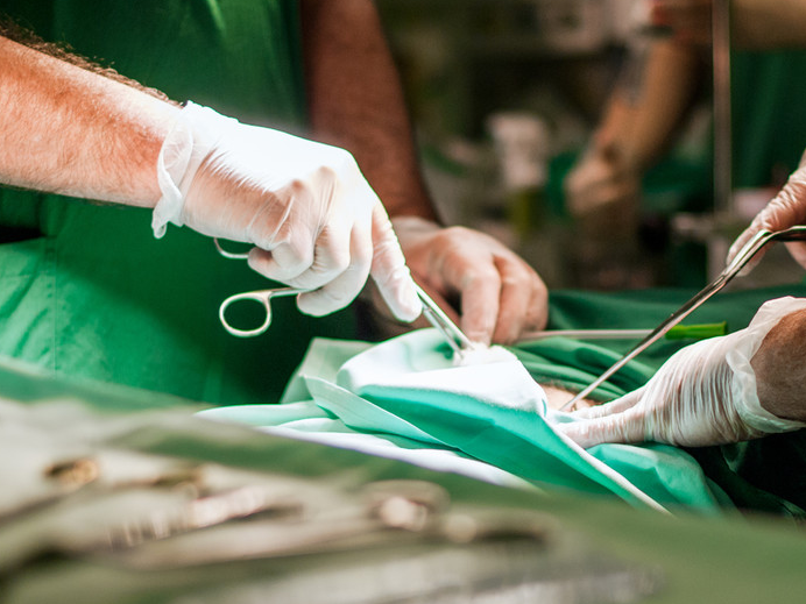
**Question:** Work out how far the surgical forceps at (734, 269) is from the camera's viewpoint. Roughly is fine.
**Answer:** ~58 cm

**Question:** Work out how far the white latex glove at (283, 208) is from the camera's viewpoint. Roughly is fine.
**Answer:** ~53 cm

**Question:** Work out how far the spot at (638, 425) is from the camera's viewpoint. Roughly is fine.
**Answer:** ~51 cm

